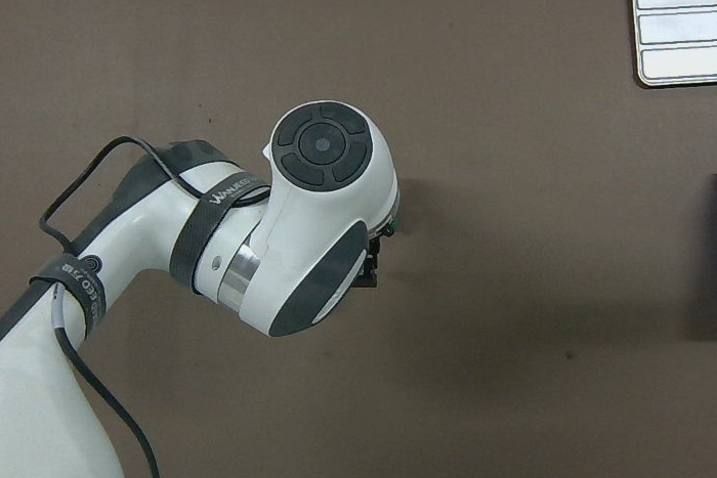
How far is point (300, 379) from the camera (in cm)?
83.9
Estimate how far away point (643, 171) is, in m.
0.85
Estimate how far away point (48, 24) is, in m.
0.88
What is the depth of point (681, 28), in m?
0.87
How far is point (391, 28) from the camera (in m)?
0.88
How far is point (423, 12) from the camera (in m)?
0.88
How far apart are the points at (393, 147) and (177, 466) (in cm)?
45.1
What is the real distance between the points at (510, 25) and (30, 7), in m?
0.60
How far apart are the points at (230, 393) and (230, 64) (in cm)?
40.1
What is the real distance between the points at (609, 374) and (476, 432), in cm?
17.3
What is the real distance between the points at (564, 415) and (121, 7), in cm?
73.7
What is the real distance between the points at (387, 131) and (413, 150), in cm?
4.1
